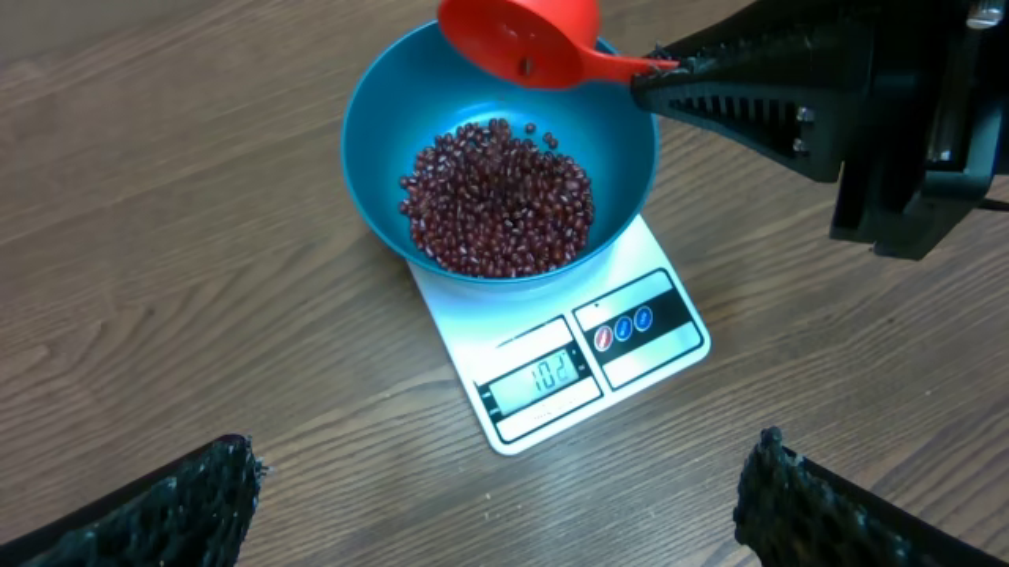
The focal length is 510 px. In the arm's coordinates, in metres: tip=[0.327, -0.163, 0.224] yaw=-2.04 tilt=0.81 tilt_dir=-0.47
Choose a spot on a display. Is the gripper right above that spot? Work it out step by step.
Display: pixel (547, 375)
Going straight down, the gripper lands at: (502, 472)
Offset right in the picture ≈ 0.027 m
Offset up in the picture ≈ 0.056 m
Picture right, in the arm's axes = (cos(yaw), sin(yaw)) = (cos(-2.04), sin(-2.04)) = (-0.452, -0.892)
Picture up, in the arm's axes = (-sin(yaw), cos(yaw)) = (0.892, -0.452)
Move = offset right × picture right + offset up × picture up = 0.027 × (-0.452, -0.892) + 0.056 × (0.892, -0.452) = (0.038, -0.049) m
New position = tip + move = (0.327, -0.163) + (0.038, -0.049) = (0.365, -0.212) m
Length of the move = √(0.038² + (-0.049)²) = 0.062 m
Lined up (within 0.02 m)? 0.062 ≥ 0.02, so no
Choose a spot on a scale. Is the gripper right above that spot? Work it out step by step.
Scale: pixel (584, 355)
Going straight down, the gripper lands at: (502, 472)
Offset right in the picture ≈ 0.049 m
Offset up in the picture ≈ 0.069 m
Picture right, in the arm's axes = (cos(yaw), sin(yaw)) = (cos(-2.04), sin(-2.04)) = (-0.452, -0.892)
Picture up, in the arm's axes = (-sin(yaw), cos(yaw)) = (0.892, -0.452)
Move = offset right × picture right + offset up × picture up = 0.049 × (-0.452, -0.892) + 0.069 × (0.892, -0.452) = (0.039, -0.075) m
New position = tip + move = (0.327, -0.163) + (0.039, -0.075) = (0.366, -0.238) m
Length of the move = √(0.039² + (-0.075)²) = 0.085 m
Lined up (within 0.02 m)? 0.085 ≥ 0.02, so no
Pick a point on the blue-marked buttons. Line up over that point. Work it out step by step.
Blue-marked buttons: pixel (642, 318)
Going straight down, the gripper lands at: (502, 472)
Offset right in the picture ≈ 0.087 m
Offset up in the picture ≈ 0.091 m
Picture right, in the arm's axes = (cos(yaw), sin(yaw)) = (cos(-2.04), sin(-2.04)) = (-0.452, -0.892)
Picture up, in the arm's axes = (-sin(yaw), cos(yaw)) = (0.892, -0.452)
Move = offset right × picture right + offset up × picture up = 0.087 × (-0.452, -0.892) + 0.091 × (0.892, -0.452) = (0.042, -0.119) m
New position = tip + move = (0.327, -0.163) + (0.042, -0.119) = (0.369, -0.282) m
Length of the move = √(0.042² + (-0.119)²) = 0.126 m
Lined up before the move (within 0.02 m)? 0.126 ≥ 0.02, so no
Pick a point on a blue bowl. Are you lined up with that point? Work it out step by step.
Blue bowl: pixel (623, 158)
Going straight down, the gripper lands at: (502, 472)
Offset right in the picture ≈ 0.070 m
Offset up in the picture ≈ 0.176 m
Picture right, in the arm's axes = (cos(yaw), sin(yaw)) = (cos(-2.04), sin(-2.04)) = (-0.452, -0.892)
Picture up, in the arm's axes = (-sin(yaw), cos(yaw)) = (0.892, -0.452)
Move = offset right × picture right + offset up × picture up = 0.070 × (-0.452, -0.892) + 0.176 × (0.892, -0.452) = (0.125, -0.142) m
New position = tip + move = (0.327, -0.163) + (0.125, -0.142) = (0.452, -0.305) m
Length of the move = √(0.125² + (-0.142)²) = 0.189 m
Lined up (within 0.02 m)? 0.189 ≥ 0.02, so no
